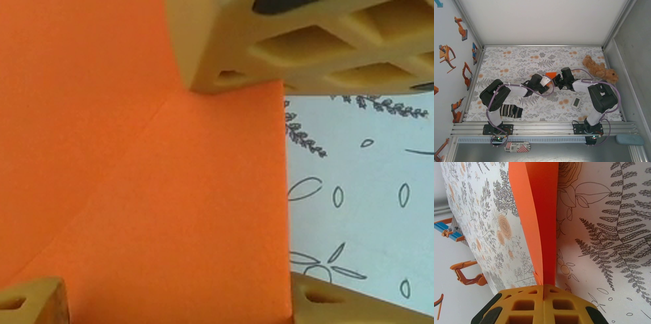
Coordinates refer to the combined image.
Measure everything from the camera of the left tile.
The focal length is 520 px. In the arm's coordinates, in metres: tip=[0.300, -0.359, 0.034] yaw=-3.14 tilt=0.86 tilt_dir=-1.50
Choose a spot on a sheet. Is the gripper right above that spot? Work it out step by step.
Sheet: at (67, 55)
Spot straight below the gripper: (164, 300)
Gap right in the picture ≈ -0.020 m
Gap up in the picture ≈ 0.050 m
Picture right, in the arm's axes = (cos(yaw), sin(yaw)) = (cos(-3.14), sin(-3.14)) = (-1.000, -0.002)
Picture up, in the arm's axes = (-sin(yaw), cos(yaw)) = (0.002, -1.000)
Move = gap right × picture right + gap up × picture up = -0.020 × (-1.000, -0.002) + 0.050 × (0.002, -1.000) = (0.020, -0.050) m
Goal = tip + move = (0.300, -0.359) + (0.020, -0.050) = (0.320, -0.409) m
Distance to move = √(0.020² + (-0.050)²) = 0.054 m
Lined up (within 0.02 m)? 0.054 ≥ 0.02, so no
